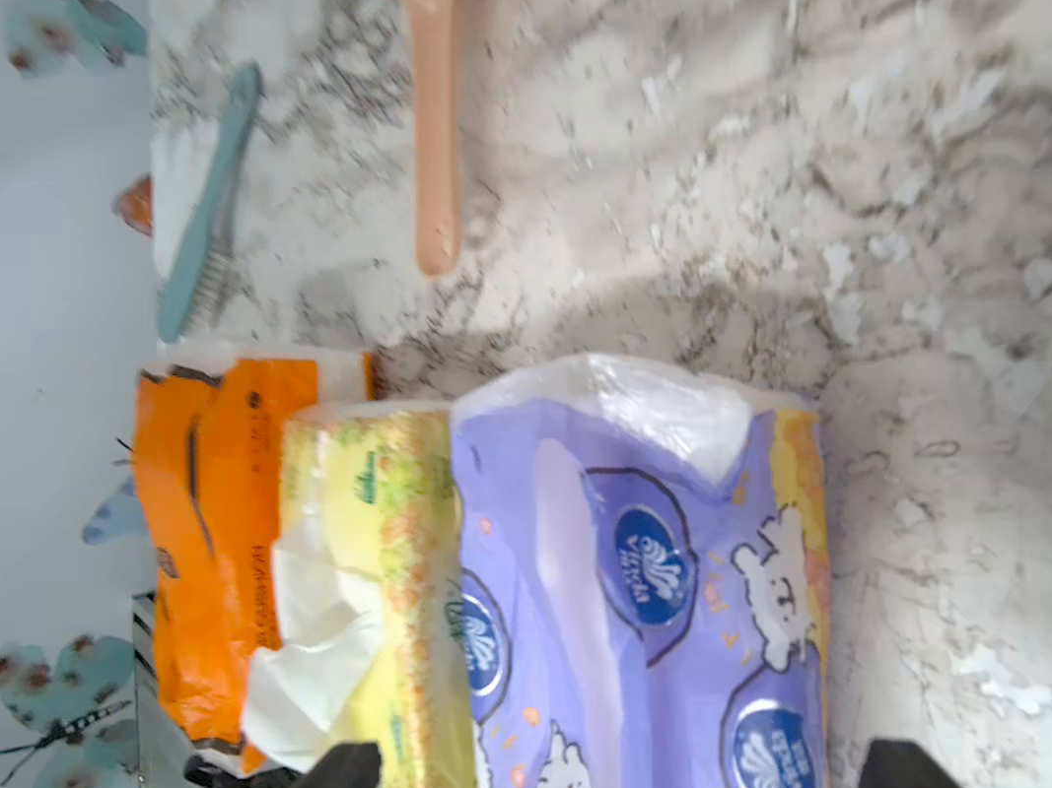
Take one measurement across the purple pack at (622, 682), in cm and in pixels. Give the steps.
Real span ≈ 8.0 cm
Edges: (471, 688), (824, 675)
Span in pixels = √((824 − 471)² + (688 − 675)²) = 353 px
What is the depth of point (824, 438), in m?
0.162
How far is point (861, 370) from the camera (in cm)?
15.6
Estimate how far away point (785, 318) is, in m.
0.168
